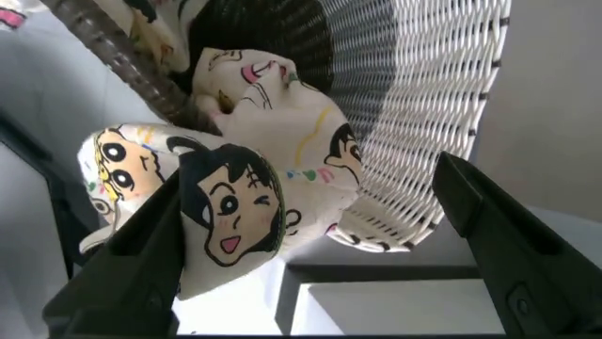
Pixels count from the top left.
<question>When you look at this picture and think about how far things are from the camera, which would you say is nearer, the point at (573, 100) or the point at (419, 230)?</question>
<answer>the point at (419, 230)</answer>
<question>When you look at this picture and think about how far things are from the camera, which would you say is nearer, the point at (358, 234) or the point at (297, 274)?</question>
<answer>the point at (358, 234)</answer>
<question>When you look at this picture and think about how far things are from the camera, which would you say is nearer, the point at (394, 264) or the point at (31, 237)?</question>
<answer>the point at (31, 237)</answer>
